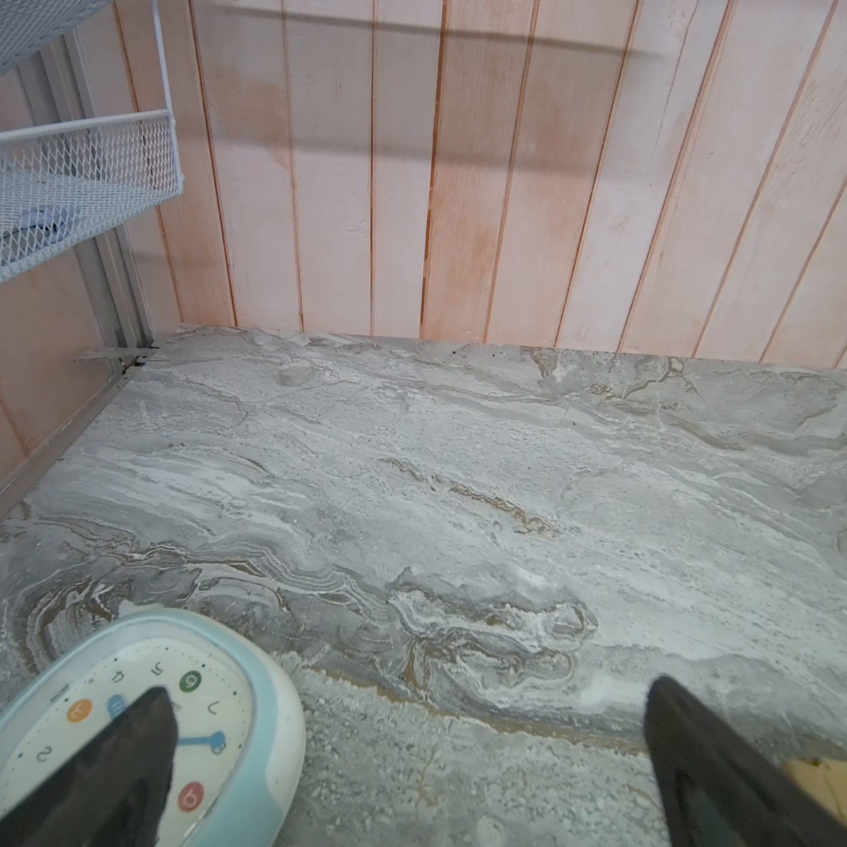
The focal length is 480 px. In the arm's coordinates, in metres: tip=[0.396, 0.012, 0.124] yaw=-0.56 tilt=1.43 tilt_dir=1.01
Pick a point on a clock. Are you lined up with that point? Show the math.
Clock: pixel (229, 704)
Where the gripper would land if it went straight down: below the picture
Error right in the picture ≈ -0.059 m
Error up in the picture ≈ 0.039 m
Picture right, in the arm's axes = (cos(yaw), sin(yaw)) = (cos(-0.56), sin(-0.56)) = (0.847, -0.531)
Picture up, in the arm's axes = (-sin(yaw), cos(yaw)) = (0.531, 0.847)
Move = error right × picture right + error up × picture up = -0.059 × (0.847, -0.531) + 0.039 × (0.531, 0.847) = (-0.029, 0.064) m
Target = tip + move = (0.396, 0.012) + (-0.029, 0.064) = (0.367, 0.076) m
Distance to move = √((-0.029)² + 0.064²) = 0.070 m
Lined up (within 0.02 m)? 0.070 ≥ 0.02, so no
